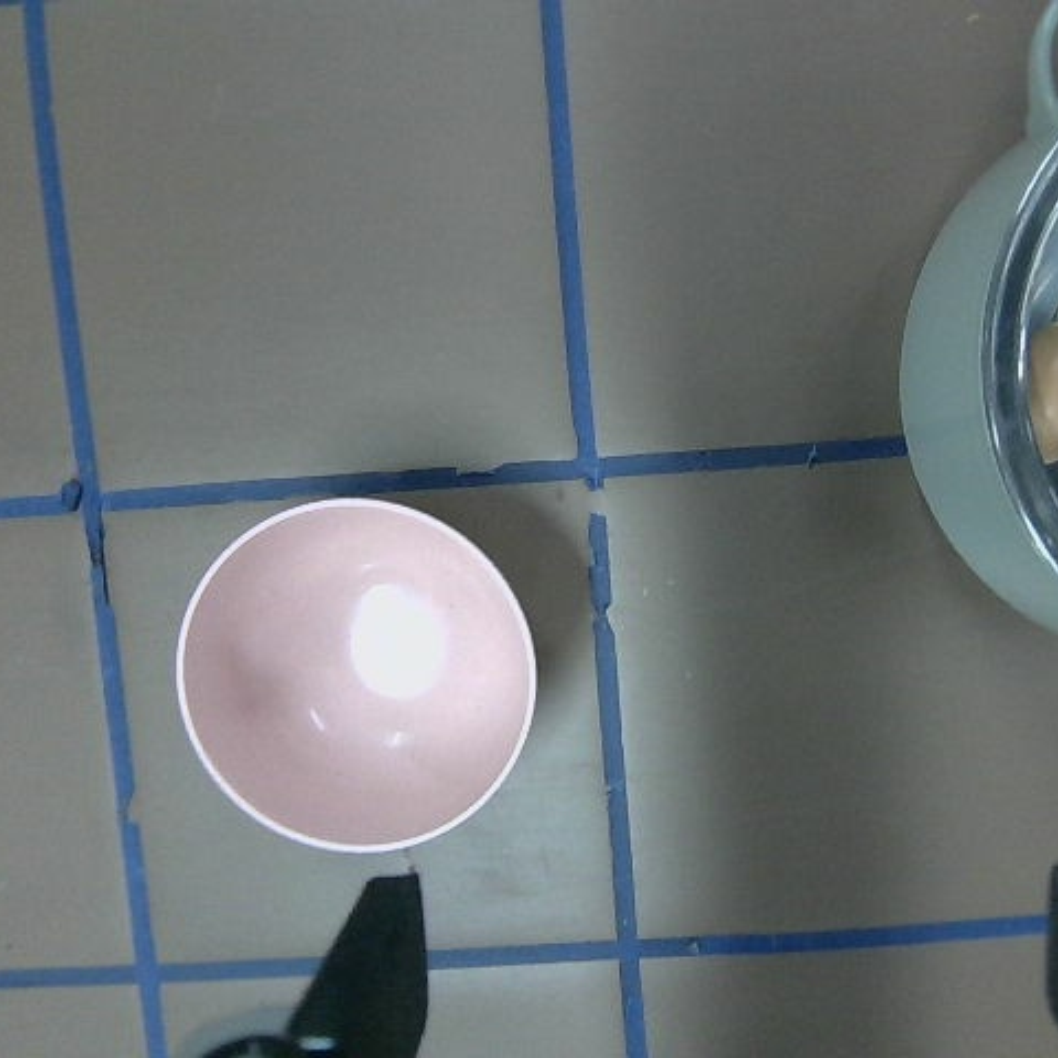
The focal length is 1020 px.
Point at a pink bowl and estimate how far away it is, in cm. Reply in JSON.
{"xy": [358, 662], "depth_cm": 49.2}
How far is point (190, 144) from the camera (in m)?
0.488
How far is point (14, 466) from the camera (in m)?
0.509
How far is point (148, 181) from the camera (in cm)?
49.1
